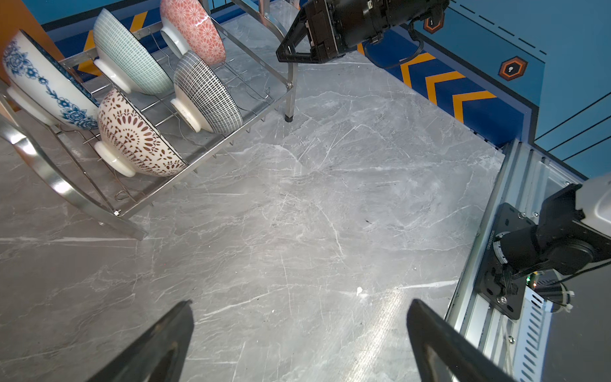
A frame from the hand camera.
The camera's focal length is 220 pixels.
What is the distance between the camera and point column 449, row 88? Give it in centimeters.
58.3 centimeters
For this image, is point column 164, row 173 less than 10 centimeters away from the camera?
No
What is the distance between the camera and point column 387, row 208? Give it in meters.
0.402 meters
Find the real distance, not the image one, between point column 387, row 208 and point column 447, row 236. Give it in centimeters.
11.6 centimeters
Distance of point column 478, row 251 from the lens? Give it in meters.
0.398 meters
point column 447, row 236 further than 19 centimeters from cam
Yes
